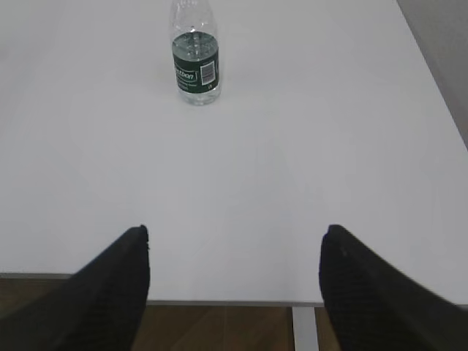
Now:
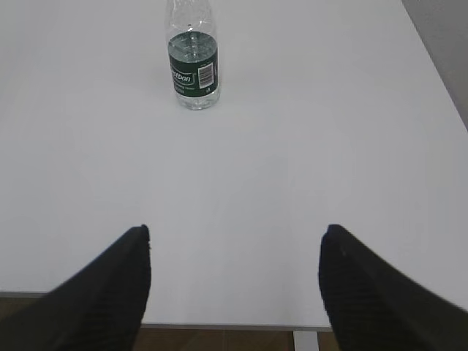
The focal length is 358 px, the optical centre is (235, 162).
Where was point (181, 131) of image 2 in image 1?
[185, 126]
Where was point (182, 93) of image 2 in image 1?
[185, 89]
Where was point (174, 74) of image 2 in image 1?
[178, 72]
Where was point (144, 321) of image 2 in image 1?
[151, 299]
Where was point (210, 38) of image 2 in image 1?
[212, 38]
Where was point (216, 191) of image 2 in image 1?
[217, 182]
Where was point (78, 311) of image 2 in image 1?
on the gripper
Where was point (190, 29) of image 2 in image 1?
[193, 30]
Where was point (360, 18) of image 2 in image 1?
[356, 17]
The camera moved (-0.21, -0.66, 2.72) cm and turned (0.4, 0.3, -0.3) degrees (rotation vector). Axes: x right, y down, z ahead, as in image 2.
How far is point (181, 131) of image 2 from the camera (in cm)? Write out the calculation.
In image 1: (185, 126)
Lens distortion: small
Corrected for the turn = (185, 126) rotated by (-0.4, -0.3, 0.3) degrees = (183, 128)
Shift in y = 128 - 131 = -3 px, too small to triangulate
Estimated depth: about 44.8 cm
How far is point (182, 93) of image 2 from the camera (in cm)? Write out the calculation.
In image 1: (185, 89)
Lens distortion: small
Corrected for the turn = (185, 89) rotated by (-0.4, -0.3, 0.3) degrees = (184, 91)
Shift in x = 184 - 182 = 2 px, too small to triangulate
Estimated depth: about 44.5 cm
